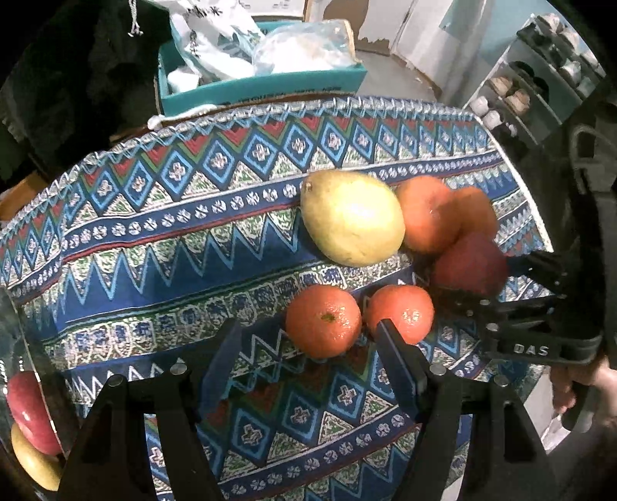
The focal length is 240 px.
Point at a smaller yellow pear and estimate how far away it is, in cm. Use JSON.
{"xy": [352, 216], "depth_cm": 13.3}
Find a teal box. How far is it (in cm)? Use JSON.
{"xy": [348, 79], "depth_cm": 31.8}
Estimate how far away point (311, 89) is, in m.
0.314
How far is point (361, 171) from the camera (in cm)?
21.2
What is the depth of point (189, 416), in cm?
5.3
